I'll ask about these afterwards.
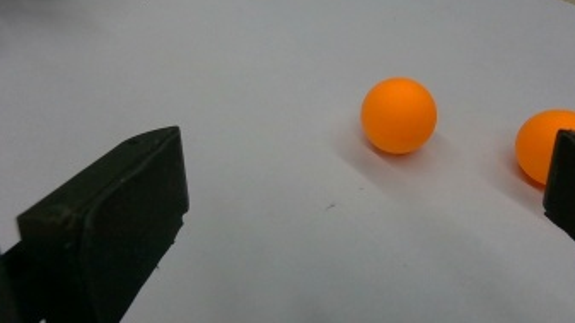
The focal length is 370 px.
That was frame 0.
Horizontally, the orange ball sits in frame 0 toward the right.
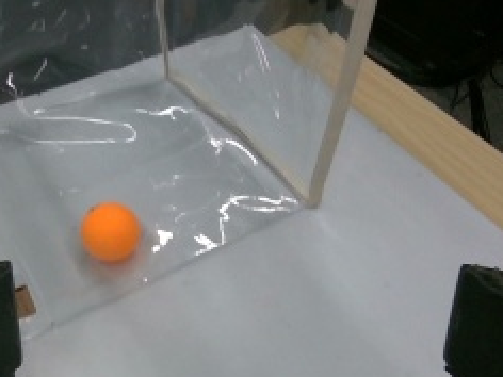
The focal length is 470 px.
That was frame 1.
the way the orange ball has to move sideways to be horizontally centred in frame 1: right.
